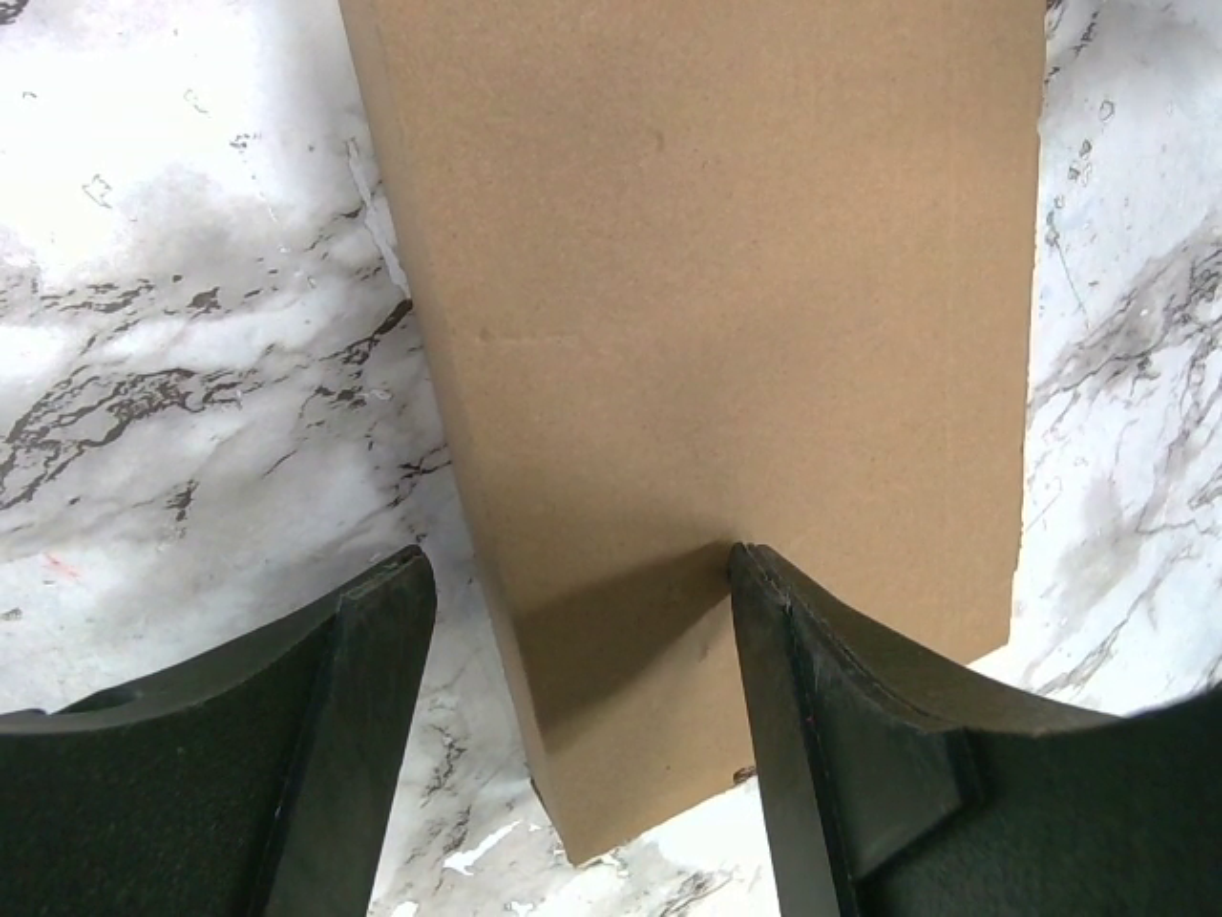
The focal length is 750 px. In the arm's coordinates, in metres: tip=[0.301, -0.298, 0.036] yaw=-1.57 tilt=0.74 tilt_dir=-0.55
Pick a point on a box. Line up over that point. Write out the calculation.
Box: at (707, 287)
Spot straight below the gripper: (581, 561)
Gap right in the picture ≈ 0.017 m
Gap up in the picture ≈ 0.053 m
Picture right, in the arm's axes = (cos(yaw), sin(yaw)) = (cos(-1.57), sin(-1.57)) = (0.001, -1.000)
Picture up, in the arm's axes = (-sin(yaw), cos(yaw)) = (1.000, 0.001)
Move = gap right × picture right + gap up × picture up = 0.017 × (0.001, -1.000) + 0.053 × (1.000, 0.001) = (0.053, -0.017) m
New position = tip + move = (0.301, -0.298) + (0.053, -0.017) = (0.354, -0.315) m
Length of the move = √(0.053² + (-0.017)²) = 0.056 m
Lined up before moving (within 0.02 m)? 0.056 ≥ 0.02, so no
